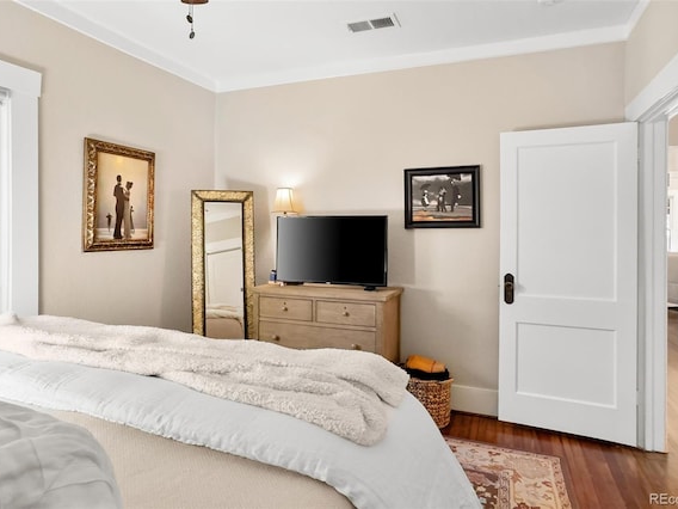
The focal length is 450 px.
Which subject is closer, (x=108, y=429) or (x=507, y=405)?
(x=108, y=429)

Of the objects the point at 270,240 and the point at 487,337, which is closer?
the point at 487,337

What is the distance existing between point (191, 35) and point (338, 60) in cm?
147

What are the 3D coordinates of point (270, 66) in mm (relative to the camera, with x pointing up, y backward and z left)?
(1456, -3465, 531)

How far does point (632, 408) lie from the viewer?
8.44 feet

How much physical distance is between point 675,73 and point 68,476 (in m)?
2.42

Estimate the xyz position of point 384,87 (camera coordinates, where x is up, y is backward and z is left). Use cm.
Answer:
(123, -328, -34)

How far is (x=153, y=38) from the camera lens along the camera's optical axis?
295 centimetres

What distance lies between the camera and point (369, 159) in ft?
10.9

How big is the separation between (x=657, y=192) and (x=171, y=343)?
2.66 metres

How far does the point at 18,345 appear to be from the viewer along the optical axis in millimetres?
1426

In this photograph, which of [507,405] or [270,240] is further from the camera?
[270,240]

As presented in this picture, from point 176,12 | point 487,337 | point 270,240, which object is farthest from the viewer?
point 270,240

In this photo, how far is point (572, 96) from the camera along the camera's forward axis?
9.30 ft

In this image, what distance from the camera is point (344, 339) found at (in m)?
2.96

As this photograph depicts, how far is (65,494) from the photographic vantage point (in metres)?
0.40

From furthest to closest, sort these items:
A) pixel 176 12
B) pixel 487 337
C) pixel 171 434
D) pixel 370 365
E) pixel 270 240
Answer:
1. pixel 270 240
2. pixel 487 337
3. pixel 176 12
4. pixel 370 365
5. pixel 171 434

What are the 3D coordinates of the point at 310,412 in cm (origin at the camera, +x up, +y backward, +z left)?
(-38, -107, 7)

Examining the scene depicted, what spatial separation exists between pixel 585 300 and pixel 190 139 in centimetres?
306

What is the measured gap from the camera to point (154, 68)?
318cm

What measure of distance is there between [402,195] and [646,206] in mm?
1488

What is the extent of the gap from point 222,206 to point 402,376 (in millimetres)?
2381

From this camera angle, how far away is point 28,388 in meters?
1.24
